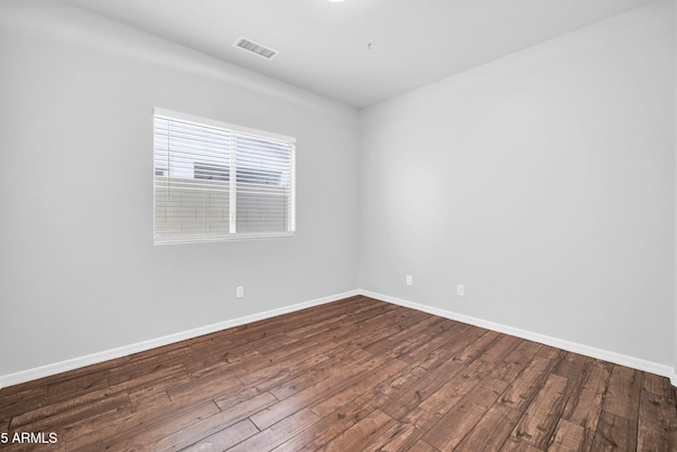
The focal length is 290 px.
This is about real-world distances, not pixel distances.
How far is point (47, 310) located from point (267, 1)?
297 centimetres

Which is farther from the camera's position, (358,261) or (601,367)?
(358,261)

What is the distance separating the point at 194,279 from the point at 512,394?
293 centimetres

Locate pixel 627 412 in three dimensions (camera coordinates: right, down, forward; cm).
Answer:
(183, 118, 192)

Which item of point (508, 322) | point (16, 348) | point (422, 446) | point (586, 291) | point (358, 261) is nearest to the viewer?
point (422, 446)

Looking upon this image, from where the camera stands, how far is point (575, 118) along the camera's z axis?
2716mm

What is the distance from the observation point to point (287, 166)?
3.82 m

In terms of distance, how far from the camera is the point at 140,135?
265 centimetres

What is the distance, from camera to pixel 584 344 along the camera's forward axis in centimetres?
271

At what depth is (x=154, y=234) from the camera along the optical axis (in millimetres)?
2749

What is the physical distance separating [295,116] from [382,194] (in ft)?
5.48

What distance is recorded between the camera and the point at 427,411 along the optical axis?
1.92 m

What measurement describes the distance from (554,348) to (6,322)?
4.55m

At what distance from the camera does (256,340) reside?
9.74 ft

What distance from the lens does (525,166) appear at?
3.03m

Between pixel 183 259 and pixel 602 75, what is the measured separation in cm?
422

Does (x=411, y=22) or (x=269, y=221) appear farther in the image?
(x=269, y=221)

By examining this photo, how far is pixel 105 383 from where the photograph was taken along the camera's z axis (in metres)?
2.18

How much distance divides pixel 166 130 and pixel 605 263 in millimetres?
4209

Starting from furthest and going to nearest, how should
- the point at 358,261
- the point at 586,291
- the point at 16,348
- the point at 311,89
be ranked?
the point at 358,261 > the point at 311,89 > the point at 586,291 > the point at 16,348

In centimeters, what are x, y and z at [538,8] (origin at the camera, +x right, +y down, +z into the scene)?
(164, -179, 239)

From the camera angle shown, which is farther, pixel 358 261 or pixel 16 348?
pixel 358 261

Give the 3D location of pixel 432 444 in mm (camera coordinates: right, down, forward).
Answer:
(506, 1187, 1628)
